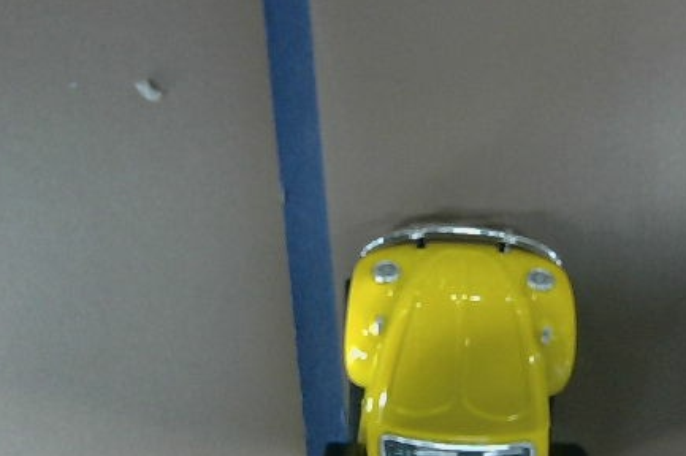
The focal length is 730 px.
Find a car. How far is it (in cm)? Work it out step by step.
Position in the image: (460, 312)
Opposite edges: (358, 413), (550, 413)
Apparent span = 550 - 358 = 192 px
True span ~ 3.6 cm
Distance from the camera = focal length * true span / apparent span = 730 * 3.6 / 192 = 13.7 cm
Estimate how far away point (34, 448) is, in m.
0.178
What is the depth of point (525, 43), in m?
0.159
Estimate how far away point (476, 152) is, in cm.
16.4
